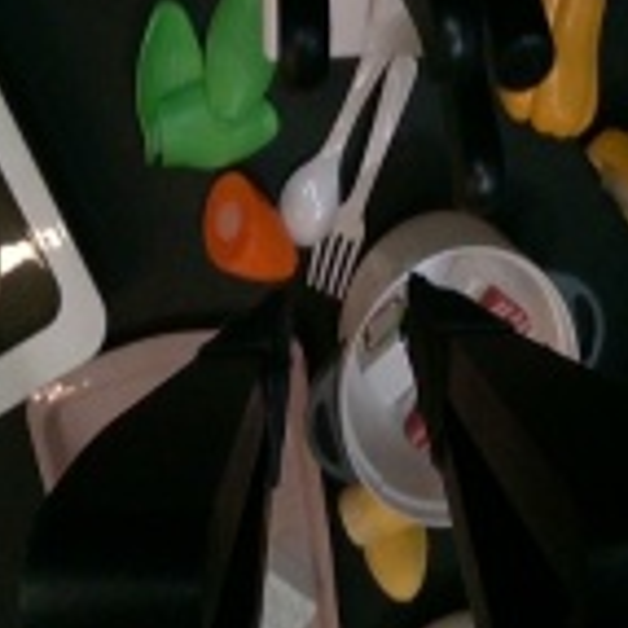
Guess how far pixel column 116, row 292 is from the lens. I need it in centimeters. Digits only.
36.7

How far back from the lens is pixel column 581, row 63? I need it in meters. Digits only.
0.336

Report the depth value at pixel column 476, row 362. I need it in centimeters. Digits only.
10.5

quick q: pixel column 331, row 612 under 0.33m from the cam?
No

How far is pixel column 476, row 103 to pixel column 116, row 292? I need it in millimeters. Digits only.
227

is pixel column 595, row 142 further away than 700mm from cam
No

